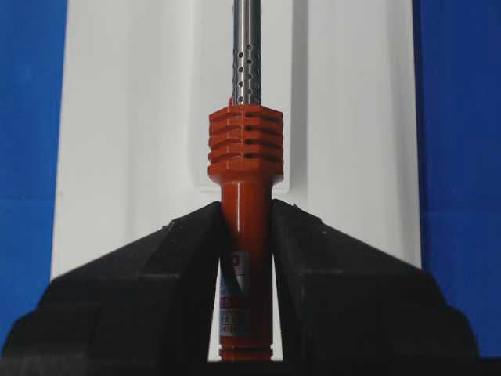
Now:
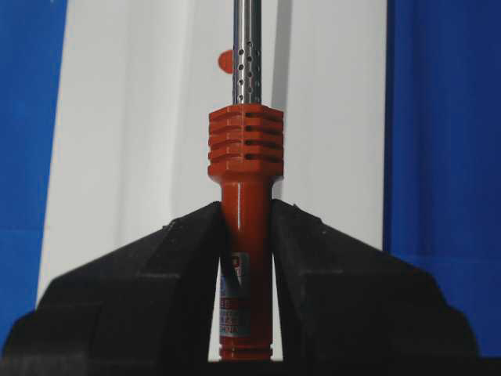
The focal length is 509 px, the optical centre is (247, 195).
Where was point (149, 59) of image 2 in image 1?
[154, 13]
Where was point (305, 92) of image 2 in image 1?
[323, 39]
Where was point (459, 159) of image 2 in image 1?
[494, 103]
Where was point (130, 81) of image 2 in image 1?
[136, 36]
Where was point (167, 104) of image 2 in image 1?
[177, 58]
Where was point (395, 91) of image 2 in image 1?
[420, 34]
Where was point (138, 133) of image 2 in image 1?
[147, 90]
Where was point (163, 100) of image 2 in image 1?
[171, 54]
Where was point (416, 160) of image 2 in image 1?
[446, 107]
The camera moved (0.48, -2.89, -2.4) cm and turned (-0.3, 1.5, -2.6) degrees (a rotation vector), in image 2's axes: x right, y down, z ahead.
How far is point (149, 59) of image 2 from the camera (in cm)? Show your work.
Same point in image 1: (154, 13)
Lens distortion: small
With the camera's turn undone = (154, 13) rotated by (0.3, -1.5, 2.6) degrees = (148, 5)
Parallax in y = 5 - 59 = -54 px
Pixels from centre = 5 - 195 = -190 px
Depth = (focal length * move down - pixels from centre * move ahead) / parallax = (509 * (-2.89) - (-190) * (-2.4)) / (-54) = (-1471.01 - 456) / (-54) = -1927.01 / (-54) = 35.7 cm
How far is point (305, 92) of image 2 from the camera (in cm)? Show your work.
Same point in image 1: (323, 39)
Lens distortion: small
With the camera's turn undone = (323, 39) rotated by (0.3, -1.5, 2.6) degrees = (317, 40)
Parallax in y = 40 - 92 = -52 px
Pixels from centre = 40 - 195 = -155 px
Depth = (focal length * move down - pixels from centre * move ahead) / parallax = (509 * (-2.89) - (-155) * (-2.4)) / (-52) = (-1471.01 - 372) / (-52) = -1843.01 / (-52) = 35.4 cm
